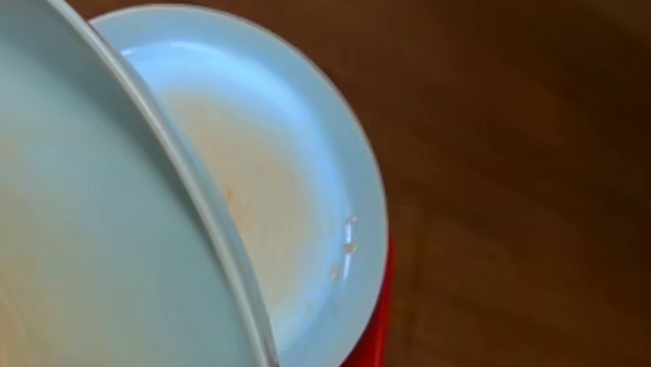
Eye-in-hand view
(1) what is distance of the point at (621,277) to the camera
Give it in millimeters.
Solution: The camera is separated from the point at (621,277) by 470 mm.
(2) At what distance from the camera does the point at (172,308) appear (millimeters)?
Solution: The point at (172,308) appears at a camera distance of 104 mm.
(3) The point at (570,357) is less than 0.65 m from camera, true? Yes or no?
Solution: yes
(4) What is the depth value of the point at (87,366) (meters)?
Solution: The depth of the point at (87,366) is 0.113 m.
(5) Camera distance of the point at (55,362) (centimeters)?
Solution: The range from the camera to the point at (55,362) is 11.5 cm.
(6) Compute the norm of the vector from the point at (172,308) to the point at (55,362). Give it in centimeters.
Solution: Measured in 3D, the distance from the point at (172,308) to the point at (55,362) is 3.3 cm.
